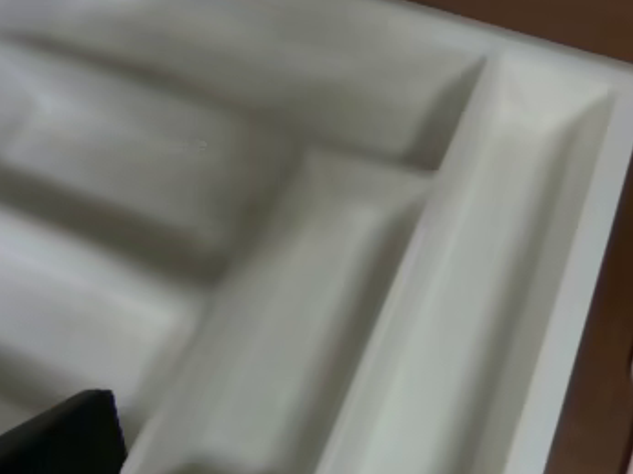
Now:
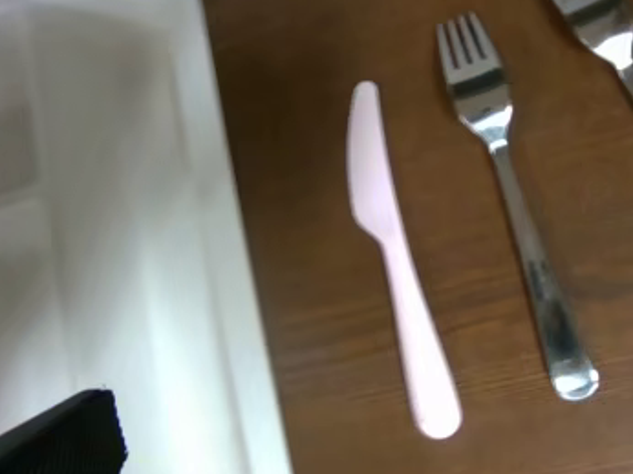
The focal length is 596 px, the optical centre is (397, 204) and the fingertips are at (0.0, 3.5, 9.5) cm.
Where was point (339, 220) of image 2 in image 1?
[617, 359]
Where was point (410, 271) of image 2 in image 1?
out of view
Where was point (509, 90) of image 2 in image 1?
out of view
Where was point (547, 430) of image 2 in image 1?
out of view
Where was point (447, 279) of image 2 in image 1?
out of view
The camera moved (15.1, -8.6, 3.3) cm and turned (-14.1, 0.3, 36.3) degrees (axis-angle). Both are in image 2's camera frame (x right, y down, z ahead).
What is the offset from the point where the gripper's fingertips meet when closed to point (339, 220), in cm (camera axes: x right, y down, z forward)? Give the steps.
In image 1: (617, 359)
Lens distortion: small
Corrected for the turn = (617, 359) rotated by (14.1, -0.3, -36.3) degrees = (617, 61)
Shift in x = 617 - 339 = 278 px
Pixels from centre = 617 - 397 = 220 px
Depth = (focal length * move right - pixels from centre * move ahead) / shift = (596 * 15.1 - 220 * 3.3) / 278 = (8999.6 - 726) / 278 = 8273.6 / 278 = 29.8 cm
Right of the camera = (x - centre x) * depth / focal length = (339 - 397) * 29.8 / 596 = -2.9 cm
Down from the camera = (y - centre y) * depth / focal length = (220 - 204) * 29.8 / 596 = 0.8 cm
Offset = (right, down, depth) - fingertips = (-2.9, 0.8, 29.8) - (0.0, 3.5, 9.5) = (-2.9, -2.7, 20.3) cm
Between the fingers? no
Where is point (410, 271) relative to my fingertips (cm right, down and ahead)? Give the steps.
In image 1: out of view, so can't triangulate
Depth by eye ~ 28.5 cm
Right of the camera = (x - centre x) * depth / focal length = (410 - 397) * 28.5 / 596 = 0.6 cm
Down from the camera = (y - centre y) * depth / focal length = (271 - 204) * 28.5 / 596 = 3.2 cm
Offset = (right, down, depth) - fingertips = (0.6, 3.2, 28.5) - (0.0, 3.5, 9.5) = (0.6, -0.3, 19.0) cm
Between the fingers? no
